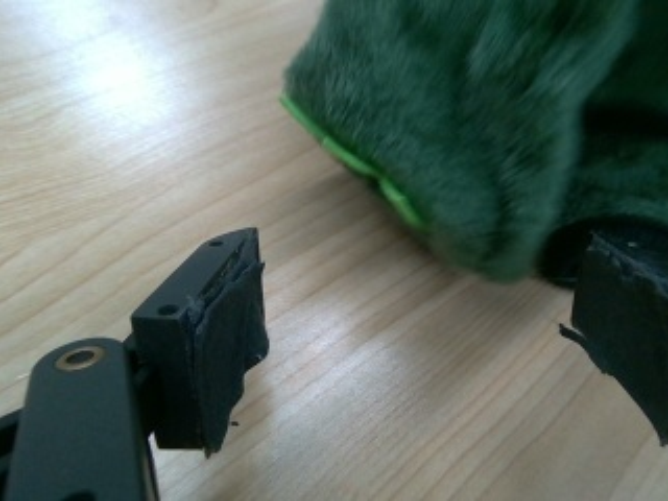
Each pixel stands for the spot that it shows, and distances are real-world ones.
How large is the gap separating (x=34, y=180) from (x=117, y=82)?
5.1 centimetres

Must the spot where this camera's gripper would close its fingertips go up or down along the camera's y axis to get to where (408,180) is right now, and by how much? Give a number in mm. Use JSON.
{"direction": "up", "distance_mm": 22}

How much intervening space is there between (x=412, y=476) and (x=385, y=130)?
78 mm

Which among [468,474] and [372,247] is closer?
[468,474]

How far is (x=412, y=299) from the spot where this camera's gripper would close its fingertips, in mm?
19

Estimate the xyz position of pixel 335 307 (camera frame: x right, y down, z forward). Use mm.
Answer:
(1, 16, 126)

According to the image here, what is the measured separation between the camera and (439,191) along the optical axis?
0.093 m

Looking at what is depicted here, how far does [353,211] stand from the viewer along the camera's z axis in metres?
0.147

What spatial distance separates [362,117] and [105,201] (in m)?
0.085

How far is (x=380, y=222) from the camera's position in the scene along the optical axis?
145mm

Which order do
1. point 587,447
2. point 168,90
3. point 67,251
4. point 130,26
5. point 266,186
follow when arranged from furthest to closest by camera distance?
point 130,26, point 168,90, point 266,186, point 67,251, point 587,447

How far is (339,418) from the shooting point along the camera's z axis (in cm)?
10.9

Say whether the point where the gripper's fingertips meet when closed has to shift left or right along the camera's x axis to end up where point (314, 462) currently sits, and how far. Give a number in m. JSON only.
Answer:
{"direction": "left", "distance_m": 0.024}

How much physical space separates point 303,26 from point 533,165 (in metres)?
0.158

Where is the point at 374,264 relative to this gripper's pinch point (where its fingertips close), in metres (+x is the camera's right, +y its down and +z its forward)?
(-0.007, -0.003, 0.024)

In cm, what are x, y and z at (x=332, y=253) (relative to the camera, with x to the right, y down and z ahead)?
(0.0, 0.1, 13.6)

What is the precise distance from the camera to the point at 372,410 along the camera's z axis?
4.36 inches

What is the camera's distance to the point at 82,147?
0.493 ft

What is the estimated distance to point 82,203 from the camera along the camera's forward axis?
0.452ft

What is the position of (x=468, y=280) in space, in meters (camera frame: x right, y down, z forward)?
(0.041, 0.009, 0.136)

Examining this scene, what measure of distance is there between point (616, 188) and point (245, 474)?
0.333 feet

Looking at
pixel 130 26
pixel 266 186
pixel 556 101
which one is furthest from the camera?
pixel 130 26

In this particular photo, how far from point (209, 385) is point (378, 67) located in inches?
2.70

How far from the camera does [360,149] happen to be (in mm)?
101

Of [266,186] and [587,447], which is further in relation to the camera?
[266,186]

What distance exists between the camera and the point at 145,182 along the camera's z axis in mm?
145
